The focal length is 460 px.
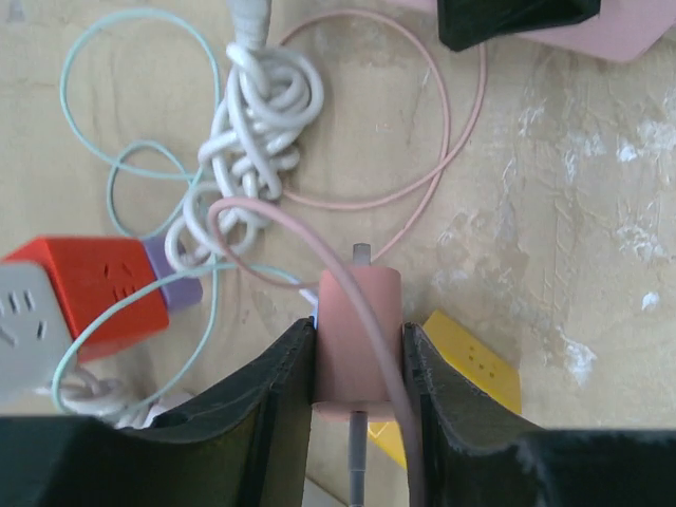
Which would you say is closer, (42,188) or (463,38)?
(463,38)

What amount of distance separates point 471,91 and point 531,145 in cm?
4.4

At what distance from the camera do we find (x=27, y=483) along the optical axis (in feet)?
0.107

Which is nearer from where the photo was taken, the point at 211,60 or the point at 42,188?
the point at 211,60

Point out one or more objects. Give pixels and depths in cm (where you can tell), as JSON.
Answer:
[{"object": "red cube adapter", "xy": [100, 285], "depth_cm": 23.9}, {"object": "pink plug", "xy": [356, 306], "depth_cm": 13.0}, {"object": "knotted white cable", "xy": [258, 117]}]

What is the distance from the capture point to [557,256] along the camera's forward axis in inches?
9.11

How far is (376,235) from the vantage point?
10.48 inches

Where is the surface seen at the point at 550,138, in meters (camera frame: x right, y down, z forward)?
(0.112, -0.060, 0.227)

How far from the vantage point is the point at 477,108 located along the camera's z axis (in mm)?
239

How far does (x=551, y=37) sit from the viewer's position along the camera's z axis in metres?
0.189

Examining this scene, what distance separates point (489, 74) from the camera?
0.235 meters

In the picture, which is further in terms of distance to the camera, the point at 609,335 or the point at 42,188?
the point at 42,188

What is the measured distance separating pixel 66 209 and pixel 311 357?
299 mm

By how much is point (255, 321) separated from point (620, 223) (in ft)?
0.731

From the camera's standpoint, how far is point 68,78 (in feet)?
1.100

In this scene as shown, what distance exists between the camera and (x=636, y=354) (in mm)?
221

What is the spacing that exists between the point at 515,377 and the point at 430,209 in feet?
0.337

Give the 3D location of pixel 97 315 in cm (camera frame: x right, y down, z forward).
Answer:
(-11.6, 3.0, 23.3)
